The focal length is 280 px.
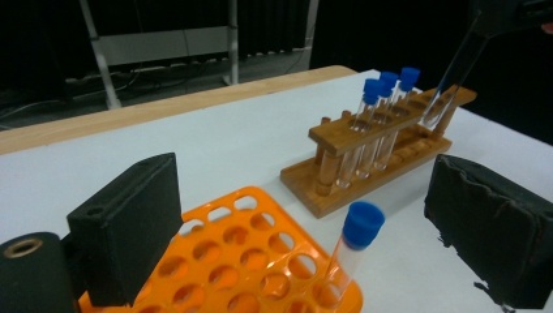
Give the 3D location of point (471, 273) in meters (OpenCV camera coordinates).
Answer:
(0.168, 0.100, 0.242)

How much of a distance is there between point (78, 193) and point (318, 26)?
1.480m

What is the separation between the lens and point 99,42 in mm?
1433

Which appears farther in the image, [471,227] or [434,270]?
[434,270]

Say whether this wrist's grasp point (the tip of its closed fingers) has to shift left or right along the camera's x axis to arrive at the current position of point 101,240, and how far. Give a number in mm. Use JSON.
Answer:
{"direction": "left", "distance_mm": 47}

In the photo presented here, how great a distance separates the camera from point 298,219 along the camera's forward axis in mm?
277

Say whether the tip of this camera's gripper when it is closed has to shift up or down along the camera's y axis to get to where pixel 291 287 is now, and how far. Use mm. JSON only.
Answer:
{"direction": "down", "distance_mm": 72}

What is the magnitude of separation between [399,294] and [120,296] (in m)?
0.220

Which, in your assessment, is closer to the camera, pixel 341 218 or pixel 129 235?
pixel 129 235

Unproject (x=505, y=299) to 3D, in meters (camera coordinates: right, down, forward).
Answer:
(0.052, 0.032, 0.064)

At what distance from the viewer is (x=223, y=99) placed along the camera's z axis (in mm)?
508

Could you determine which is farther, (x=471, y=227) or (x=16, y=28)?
(x=16, y=28)

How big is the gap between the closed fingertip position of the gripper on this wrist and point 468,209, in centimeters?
5.8

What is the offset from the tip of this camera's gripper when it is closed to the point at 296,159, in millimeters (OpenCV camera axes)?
(15, -4, 238)

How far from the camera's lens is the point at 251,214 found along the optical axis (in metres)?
0.214

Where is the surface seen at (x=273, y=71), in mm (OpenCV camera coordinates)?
(-29, -693, 2282)

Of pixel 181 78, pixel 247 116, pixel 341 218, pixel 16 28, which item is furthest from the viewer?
pixel 181 78

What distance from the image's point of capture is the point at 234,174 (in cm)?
32.1

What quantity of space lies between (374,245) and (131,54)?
171.6 cm

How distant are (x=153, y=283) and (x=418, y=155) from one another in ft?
1.054

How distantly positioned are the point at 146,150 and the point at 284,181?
17.4 centimetres

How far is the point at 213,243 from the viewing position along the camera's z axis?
7.59 inches

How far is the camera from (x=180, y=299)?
0.537 feet

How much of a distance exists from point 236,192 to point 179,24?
2004 millimetres

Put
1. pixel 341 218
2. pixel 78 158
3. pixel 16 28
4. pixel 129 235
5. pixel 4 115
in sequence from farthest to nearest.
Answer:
1. pixel 4 115
2. pixel 16 28
3. pixel 78 158
4. pixel 341 218
5. pixel 129 235

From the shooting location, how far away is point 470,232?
0.072m

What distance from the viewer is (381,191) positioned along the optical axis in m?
0.317
